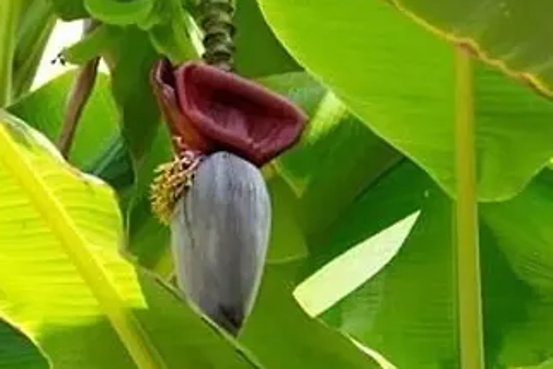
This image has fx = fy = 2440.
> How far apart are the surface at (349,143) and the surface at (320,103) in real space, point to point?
7.0 centimeters
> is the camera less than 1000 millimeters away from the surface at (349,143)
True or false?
False
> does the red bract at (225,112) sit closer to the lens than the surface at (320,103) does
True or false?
True
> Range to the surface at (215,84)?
274.3 centimeters
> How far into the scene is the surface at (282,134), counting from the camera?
278.0 centimeters
